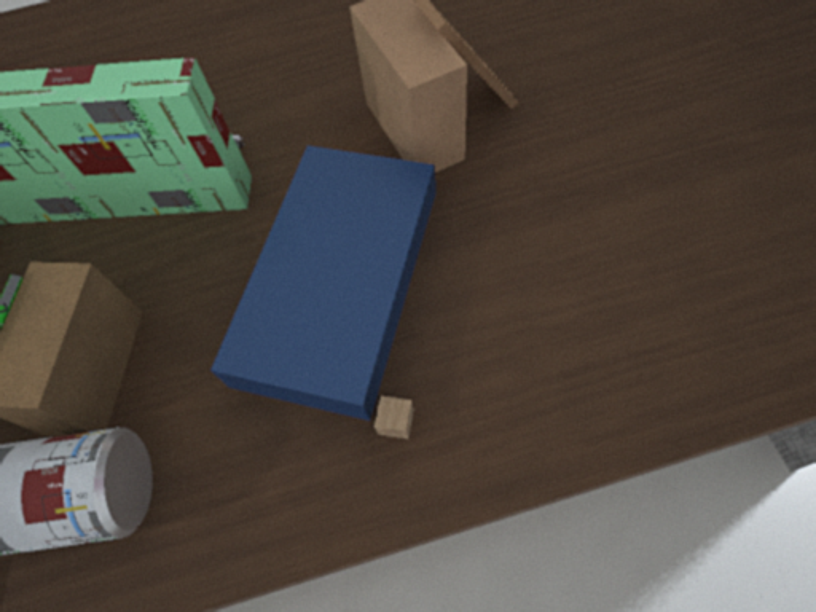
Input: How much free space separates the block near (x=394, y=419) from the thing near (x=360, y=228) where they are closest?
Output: 0.7 centimetres
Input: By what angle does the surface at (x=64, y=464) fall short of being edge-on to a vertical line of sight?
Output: 79°
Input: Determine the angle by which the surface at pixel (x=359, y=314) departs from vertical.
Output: 90°
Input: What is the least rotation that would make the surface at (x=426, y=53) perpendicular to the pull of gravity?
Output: 0°
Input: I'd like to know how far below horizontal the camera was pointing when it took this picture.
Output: 63°
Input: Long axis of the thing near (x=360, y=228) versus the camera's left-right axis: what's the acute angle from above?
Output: 76°
